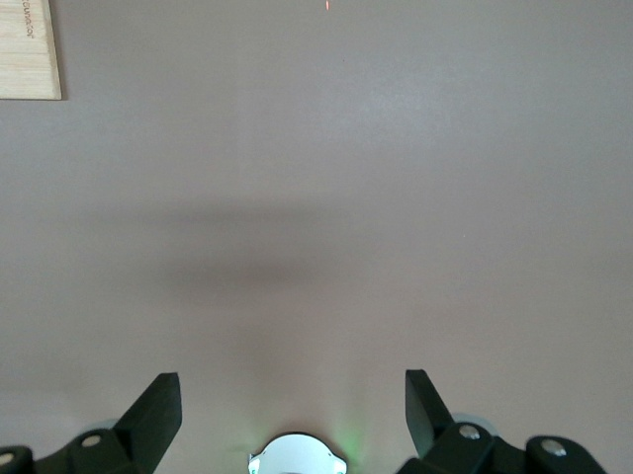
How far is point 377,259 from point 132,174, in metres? They're about 0.427 metres apart.
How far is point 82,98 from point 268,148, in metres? They're about 0.304 metres apart.
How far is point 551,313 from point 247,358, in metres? They're about 0.536 metres apart.
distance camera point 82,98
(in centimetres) 59.9 centimetres from the camera.
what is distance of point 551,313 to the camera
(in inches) Roughly 25.6 inches from the viewpoint.
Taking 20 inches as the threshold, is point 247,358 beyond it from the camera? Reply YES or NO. YES
